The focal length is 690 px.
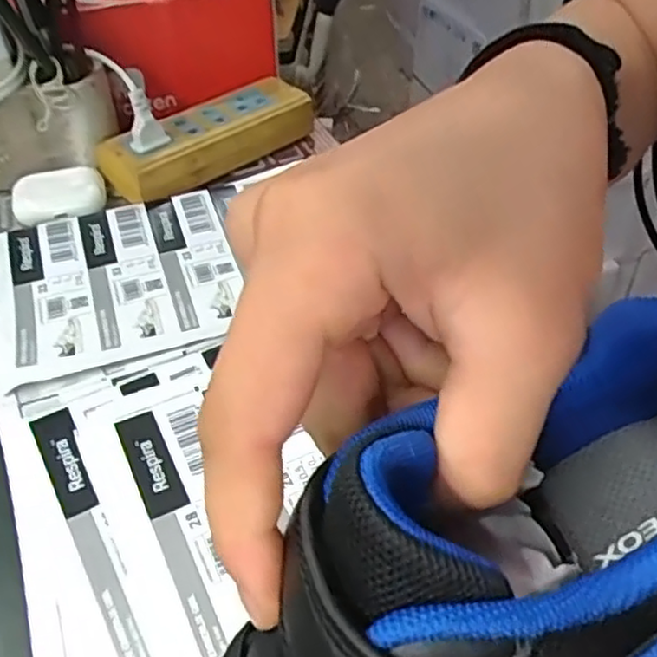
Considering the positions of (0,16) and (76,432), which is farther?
(0,16)

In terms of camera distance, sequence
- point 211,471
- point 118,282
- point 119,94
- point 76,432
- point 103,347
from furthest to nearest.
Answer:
1. point 119,94
2. point 118,282
3. point 103,347
4. point 76,432
5. point 211,471

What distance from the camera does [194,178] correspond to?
0.480 metres

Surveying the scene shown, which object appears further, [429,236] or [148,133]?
[148,133]

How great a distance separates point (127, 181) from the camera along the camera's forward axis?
469mm

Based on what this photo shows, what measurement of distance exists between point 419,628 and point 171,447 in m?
0.227

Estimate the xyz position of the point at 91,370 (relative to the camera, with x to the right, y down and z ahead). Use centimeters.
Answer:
(-12.3, 2.2, 35.9)

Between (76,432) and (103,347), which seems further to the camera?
(103,347)

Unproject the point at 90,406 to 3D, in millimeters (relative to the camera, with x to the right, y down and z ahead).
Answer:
(-113, 37, 330)

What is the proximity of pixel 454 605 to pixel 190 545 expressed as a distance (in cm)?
19.8

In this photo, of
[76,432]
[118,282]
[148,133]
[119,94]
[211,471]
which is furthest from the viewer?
[119,94]

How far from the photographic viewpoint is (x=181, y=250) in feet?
1.412

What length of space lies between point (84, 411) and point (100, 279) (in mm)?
113

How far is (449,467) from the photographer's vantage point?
143mm

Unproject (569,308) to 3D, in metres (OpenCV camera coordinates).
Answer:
(0.048, -0.004, 0.138)

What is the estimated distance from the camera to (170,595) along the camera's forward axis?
0.889 feet

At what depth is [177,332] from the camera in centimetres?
38.0

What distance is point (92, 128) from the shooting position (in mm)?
468

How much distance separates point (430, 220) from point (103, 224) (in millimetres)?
351

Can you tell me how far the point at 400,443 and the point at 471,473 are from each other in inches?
0.71

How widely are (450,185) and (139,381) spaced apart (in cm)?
24.0

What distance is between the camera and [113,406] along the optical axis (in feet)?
1.080

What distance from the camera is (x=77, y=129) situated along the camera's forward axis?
0.466 m
